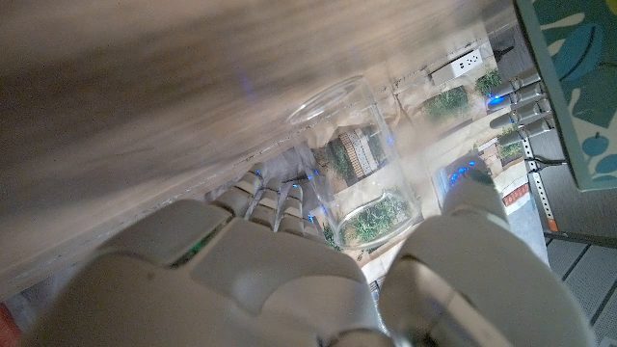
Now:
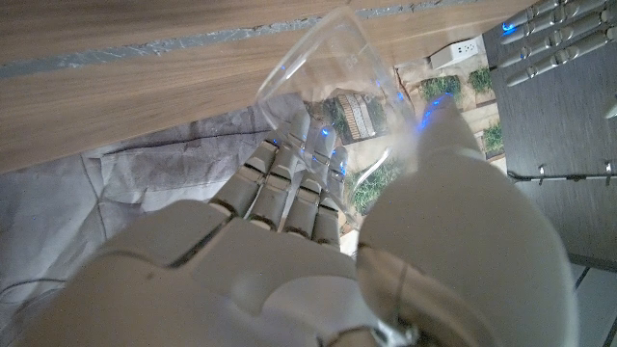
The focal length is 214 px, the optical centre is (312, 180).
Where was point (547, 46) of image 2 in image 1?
[536, 113]
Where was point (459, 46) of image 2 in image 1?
[460, 62]
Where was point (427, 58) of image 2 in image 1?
[428, 75]
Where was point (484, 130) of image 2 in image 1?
[497, 136]
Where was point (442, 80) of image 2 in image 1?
[446, 95]
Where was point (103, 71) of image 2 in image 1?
[128, 222]
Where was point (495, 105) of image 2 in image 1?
[508, 108]
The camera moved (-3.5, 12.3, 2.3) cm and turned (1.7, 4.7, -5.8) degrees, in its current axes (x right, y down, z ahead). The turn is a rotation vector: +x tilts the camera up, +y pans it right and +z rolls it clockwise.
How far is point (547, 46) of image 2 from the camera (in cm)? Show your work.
Match in image 1: (536, 113)
Lens distortion: small, but non-square pixels can throw off triangulation
Depth ≈ 28.9 cm
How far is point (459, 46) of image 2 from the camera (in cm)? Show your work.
Match in image 1: (460, 62)
Lens distortion: small, but non-square pixels can throw off triangulation
Depth ≈ 68.7 cm
